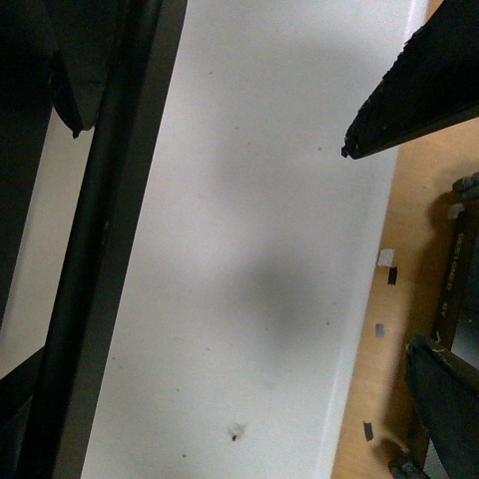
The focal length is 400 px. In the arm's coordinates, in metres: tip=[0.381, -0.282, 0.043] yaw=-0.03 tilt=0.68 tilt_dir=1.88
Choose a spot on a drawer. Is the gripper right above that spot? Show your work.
Drawer: pixel (264, 299)
Where the gripper would land: (273, 309)
Offset right in the picture ~ -0.005 m
Offset up in the picture ~ 0.006 m
Picture right, in the arm's axes = (cos(yaw), sin(yaw)) = (cos(-0.03), sin(-0.03)) = (1.000, -0.030)
Picture up, in the arm's axes = (-sin(yaw), cos(yaw)) = (0.030, 1.000)
Move = offset right * picture right + offset up * picture up = -0.005 * (1.000, -0.030) + 0.006 * (0.030, 1.000) = (-0.005, 0.006) m
Goal = tip + move = (0.381, -0.282) + (-0.005, 0.006) = (0.376, -0.276) m
Distance to move = sqrt((-0.005)**2 + 0.006**2) = 0.008 m
Lined up (within 0.02 m)? 0.008 < 0.02, so yes
